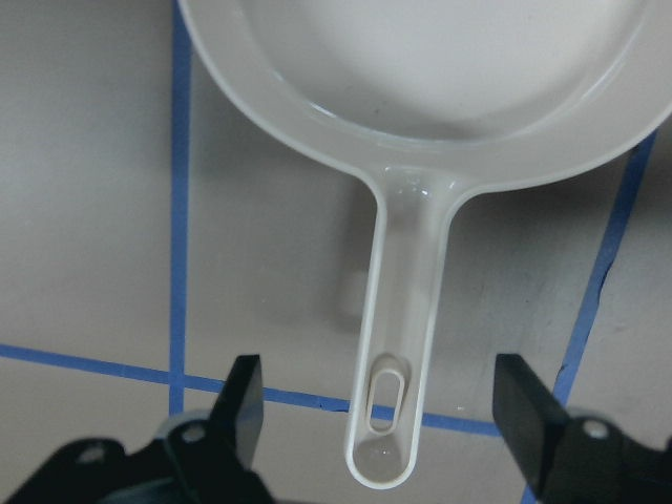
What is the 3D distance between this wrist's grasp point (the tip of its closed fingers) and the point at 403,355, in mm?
53

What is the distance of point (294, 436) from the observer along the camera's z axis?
1.056 ft

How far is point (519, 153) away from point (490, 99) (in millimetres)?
31

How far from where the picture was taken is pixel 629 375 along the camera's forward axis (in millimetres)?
292

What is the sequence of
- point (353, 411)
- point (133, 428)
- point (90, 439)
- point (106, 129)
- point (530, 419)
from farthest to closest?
1. point (133, 428)
2. point (106, 129)
3. point (353, 411)
4. point (530, 419)
5. point (90, 439)

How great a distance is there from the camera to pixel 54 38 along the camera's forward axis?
0.25 metres

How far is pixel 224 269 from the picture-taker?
288 mm

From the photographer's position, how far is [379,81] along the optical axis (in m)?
0.24

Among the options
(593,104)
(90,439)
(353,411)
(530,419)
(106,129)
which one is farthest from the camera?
(106,129)

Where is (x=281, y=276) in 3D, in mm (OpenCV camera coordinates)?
(-37, 15, 287)

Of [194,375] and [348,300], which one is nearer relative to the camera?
[348,300]

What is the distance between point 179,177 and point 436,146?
0.14 m

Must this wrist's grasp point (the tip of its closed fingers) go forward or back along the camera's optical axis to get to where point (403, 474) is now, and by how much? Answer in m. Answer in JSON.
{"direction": "forward", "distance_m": 0.042}

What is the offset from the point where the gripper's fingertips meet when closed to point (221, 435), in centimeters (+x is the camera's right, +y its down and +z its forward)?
(-3.7, 0.0, -5.6)

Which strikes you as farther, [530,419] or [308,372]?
[308,372]

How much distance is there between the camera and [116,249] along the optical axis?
0.29 metres

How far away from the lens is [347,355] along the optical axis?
300 mm

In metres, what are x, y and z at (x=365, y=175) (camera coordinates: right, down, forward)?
(0.009, -0.033, 0.213)

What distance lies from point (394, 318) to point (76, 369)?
227mm

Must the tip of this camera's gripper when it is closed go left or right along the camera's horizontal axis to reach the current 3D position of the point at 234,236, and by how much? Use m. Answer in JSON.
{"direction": "left", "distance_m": 0.074}

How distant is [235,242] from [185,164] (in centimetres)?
5.1

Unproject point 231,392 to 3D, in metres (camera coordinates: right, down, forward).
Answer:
(-0.028, 0.035, 0.122)

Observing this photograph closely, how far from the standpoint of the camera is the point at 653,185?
25.6 cm

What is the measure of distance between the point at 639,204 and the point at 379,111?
147mm

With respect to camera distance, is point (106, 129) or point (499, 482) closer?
point (106, 129)

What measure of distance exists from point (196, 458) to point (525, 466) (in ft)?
0.26

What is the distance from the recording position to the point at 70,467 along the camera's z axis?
0.09m
